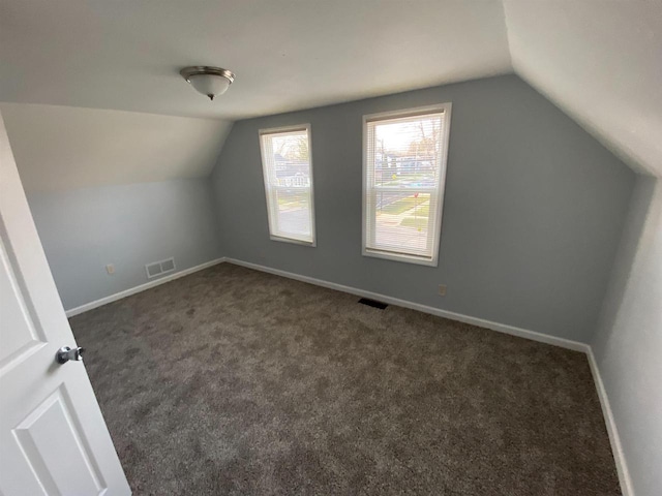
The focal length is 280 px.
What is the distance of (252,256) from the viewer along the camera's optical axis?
4297mm

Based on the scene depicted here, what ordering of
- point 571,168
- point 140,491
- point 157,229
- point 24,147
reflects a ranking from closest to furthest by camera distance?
point 140,491 < point 571,168 < point 24,147 < point 157,229

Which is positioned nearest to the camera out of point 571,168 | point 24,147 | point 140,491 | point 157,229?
point 140,491

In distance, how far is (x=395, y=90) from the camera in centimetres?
240

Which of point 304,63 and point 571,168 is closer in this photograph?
point 304,63

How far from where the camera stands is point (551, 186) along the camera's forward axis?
2.08m

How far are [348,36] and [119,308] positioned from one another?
362cm

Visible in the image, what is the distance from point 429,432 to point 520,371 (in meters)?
0.96

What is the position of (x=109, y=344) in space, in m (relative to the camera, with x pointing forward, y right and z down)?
(2.56, -2.06, 0.90)

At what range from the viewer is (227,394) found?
196 centimetres

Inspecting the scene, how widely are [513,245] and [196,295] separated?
3.51 metres

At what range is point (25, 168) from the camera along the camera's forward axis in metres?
2.54

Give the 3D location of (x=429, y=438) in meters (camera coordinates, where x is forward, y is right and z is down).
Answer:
(1.60, 0.57, 1.11)

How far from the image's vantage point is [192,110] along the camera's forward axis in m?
2.81

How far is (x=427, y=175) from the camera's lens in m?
2.56

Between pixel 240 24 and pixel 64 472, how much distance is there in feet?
6.29

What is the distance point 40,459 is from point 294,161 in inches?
122

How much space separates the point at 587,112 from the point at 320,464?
2389 millimetres

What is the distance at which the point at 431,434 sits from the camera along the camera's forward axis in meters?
1.62

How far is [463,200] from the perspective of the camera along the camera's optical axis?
96.5 inches

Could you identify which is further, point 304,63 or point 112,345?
point 112,345

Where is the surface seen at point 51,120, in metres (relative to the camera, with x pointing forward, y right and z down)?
(2.32, -2.36, -1.08)

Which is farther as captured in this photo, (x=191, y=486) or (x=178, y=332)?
(x=178, y=332)
